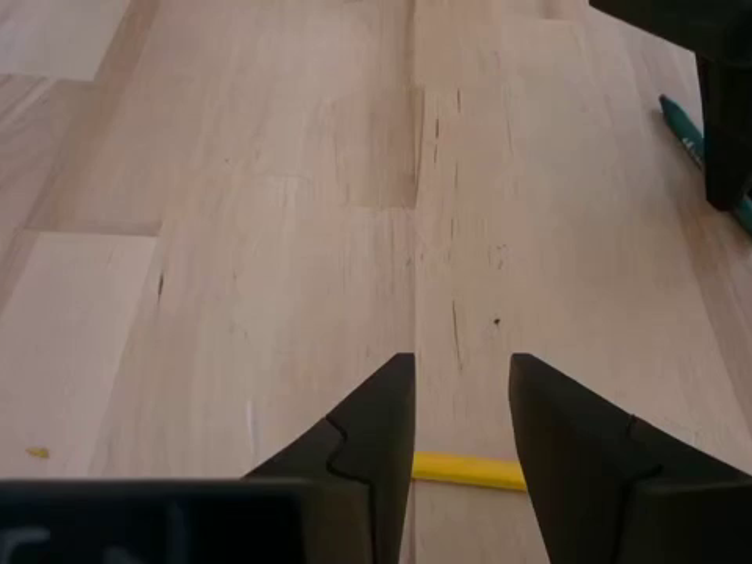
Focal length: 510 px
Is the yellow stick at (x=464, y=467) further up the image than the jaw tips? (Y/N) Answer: N.
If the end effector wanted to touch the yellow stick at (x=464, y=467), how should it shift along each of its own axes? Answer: 0.1 inches to the right, 1.9 inches down, 1.1 inches forward.
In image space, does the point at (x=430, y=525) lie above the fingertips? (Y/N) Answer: N.
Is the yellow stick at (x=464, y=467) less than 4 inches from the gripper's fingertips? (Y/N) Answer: Y.
